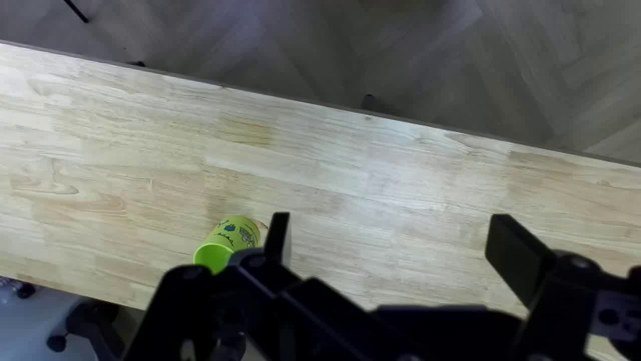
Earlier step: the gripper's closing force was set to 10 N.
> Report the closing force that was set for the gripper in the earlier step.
The gripper's closing force was set to 10 N.
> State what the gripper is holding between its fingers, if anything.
Nothing; the jaws are open and empty.
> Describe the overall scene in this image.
A black two-fingered gripper is open above a light wooden tabletop that runs diagonally across the view. A green printed cup is near the left finger, and the rest of the visible tabletop is mostly clear. Grey-brown wood-look flooring in a herringbone pattern shows beyond the table's far edge.
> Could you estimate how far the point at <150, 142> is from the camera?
63.6 cm.
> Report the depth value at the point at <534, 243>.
12.9 cm.
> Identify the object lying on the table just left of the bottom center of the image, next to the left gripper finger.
It is a bright green cup with small printed designs on its side, lying on its side.
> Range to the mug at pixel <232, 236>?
60.9 cm.
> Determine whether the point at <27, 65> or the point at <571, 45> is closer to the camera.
The point at <27, 65>.
